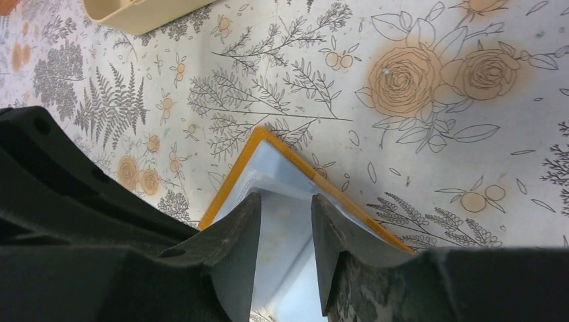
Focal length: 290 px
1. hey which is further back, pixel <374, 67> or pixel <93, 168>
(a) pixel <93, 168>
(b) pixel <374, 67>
b
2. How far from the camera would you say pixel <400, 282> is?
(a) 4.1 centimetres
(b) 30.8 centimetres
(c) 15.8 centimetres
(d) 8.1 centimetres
a
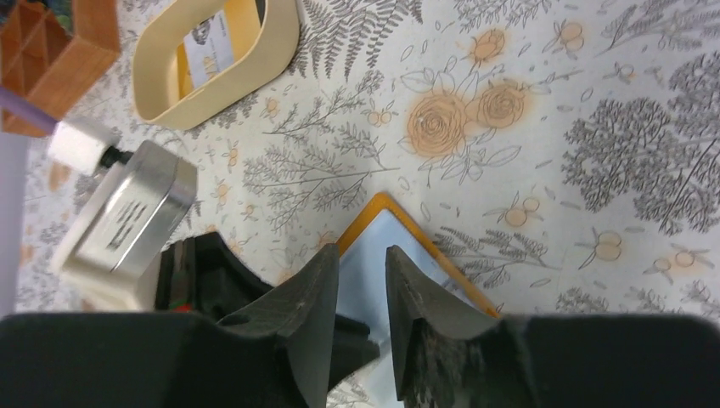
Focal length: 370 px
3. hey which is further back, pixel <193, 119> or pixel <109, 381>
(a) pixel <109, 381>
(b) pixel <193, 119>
b
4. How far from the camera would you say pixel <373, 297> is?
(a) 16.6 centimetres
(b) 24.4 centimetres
b
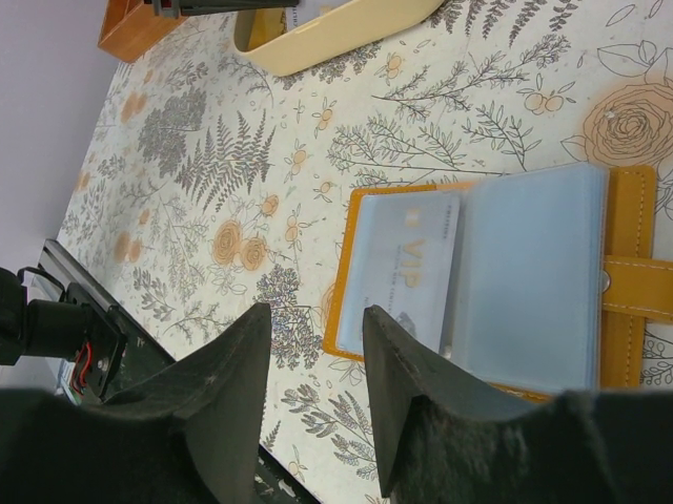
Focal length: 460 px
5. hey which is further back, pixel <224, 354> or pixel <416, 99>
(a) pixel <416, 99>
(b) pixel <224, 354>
a
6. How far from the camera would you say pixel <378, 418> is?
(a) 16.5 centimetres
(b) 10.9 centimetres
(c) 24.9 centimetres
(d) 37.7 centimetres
b
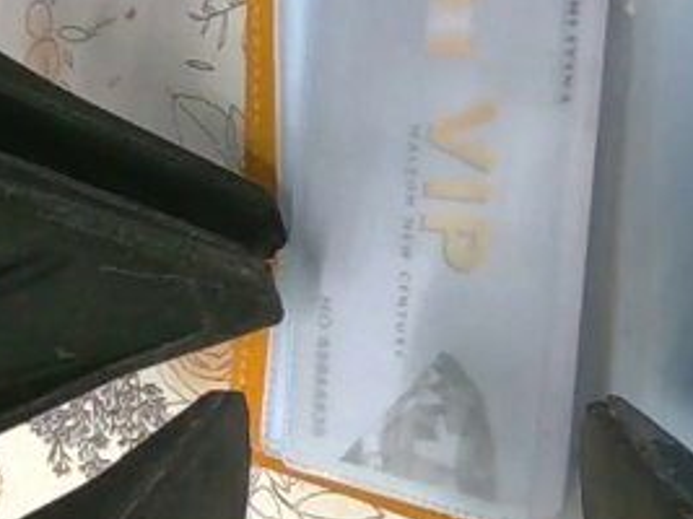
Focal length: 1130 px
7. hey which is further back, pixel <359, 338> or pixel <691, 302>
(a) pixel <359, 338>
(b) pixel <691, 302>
a
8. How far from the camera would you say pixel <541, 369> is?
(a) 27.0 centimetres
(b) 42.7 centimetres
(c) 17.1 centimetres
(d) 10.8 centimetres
c
